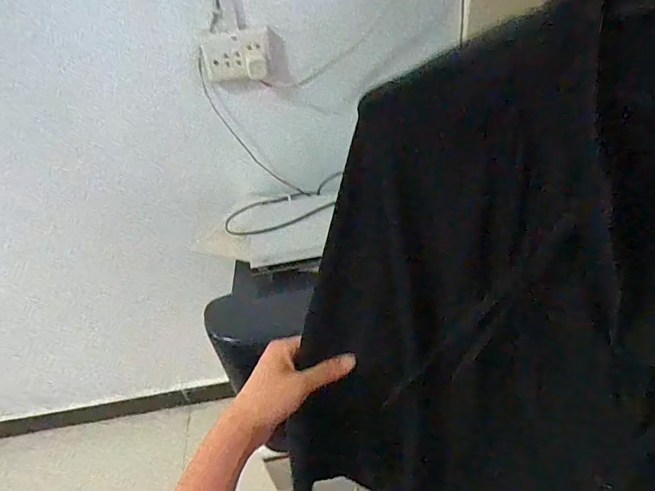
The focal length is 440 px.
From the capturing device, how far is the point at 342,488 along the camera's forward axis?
131.8 centimetres

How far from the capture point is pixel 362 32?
0.866m

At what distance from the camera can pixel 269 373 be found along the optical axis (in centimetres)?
43.0

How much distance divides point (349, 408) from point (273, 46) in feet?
2.301

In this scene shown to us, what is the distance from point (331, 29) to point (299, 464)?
0.792m

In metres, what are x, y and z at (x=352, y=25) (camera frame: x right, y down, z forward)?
(0.049, -0.428, 0.861)

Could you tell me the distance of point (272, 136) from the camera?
99.2 cm

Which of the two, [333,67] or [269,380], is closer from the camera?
[269,380]

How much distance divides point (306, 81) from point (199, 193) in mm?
344

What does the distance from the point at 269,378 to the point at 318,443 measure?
35.7cm

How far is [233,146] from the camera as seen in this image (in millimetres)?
1018

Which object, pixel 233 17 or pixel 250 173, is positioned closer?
pixel 233 17

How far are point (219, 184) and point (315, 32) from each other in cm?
39.1

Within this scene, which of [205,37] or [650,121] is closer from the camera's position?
[650,121]

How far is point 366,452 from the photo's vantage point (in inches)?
29.22

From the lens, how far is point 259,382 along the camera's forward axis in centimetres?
42.5

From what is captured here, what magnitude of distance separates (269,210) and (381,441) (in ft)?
1.755

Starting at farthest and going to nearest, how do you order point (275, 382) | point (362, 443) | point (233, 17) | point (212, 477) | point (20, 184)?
point (233, 17) → point (362, 443) → point (20, 184) → point (275, 382) → point (212, 477)

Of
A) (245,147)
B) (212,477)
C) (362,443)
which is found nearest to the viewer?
(212,477)

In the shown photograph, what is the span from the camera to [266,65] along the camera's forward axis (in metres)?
0.895

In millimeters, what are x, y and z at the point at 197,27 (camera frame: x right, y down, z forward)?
(-256, -428, 868)

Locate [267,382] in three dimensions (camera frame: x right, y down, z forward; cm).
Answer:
(-5.7, 13.1, 42.2)

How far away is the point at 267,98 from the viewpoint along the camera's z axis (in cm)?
93.3
